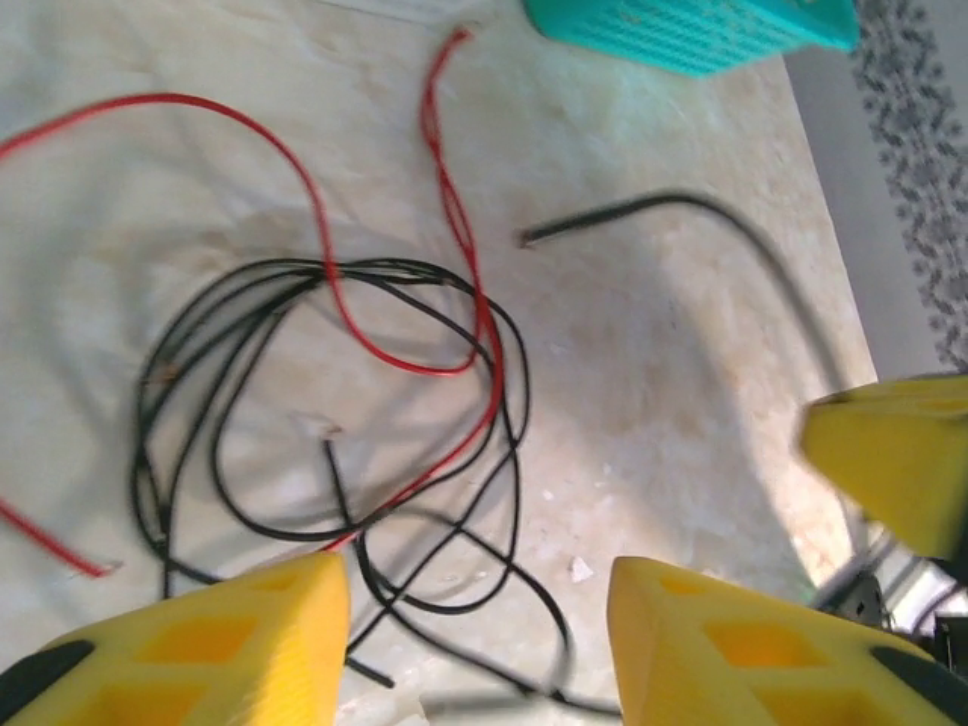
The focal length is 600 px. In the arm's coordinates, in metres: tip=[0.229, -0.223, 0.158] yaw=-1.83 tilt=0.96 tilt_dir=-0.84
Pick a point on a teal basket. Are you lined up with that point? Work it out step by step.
Teal basket: pixel (684, 37)
Where the gripper would land if lowered straight down: (216, 564)
Gap right in the picture ≈ 0.225 m
Gap up in the picture ≈ 0.321 m
Picture right, in the arm's axes = (cos(yaw), sin(yaw)) = (cos(-1.83), sin(-1.83)) = (-0.256, -0.967)
Picture up, in the arm's axes = (-sin(yaw), cos(yaw)) = (0.967, -0.256)
Move = gap right · picture right + gap up · picture up = 0.225 · (-0.256, -0.967) + 0.321 · (0.967, -0.256) = (0.253, -0.300) m
New position = tip + move = (0.229, -0.223) + (0.253, -0.300) = (0.482, -0.523) m
Distance to move = √(0.253² + (-0.300)²) = 0.392 m
Lined up (within 0.02 m)? 0.392 ≥ 0.02, so no
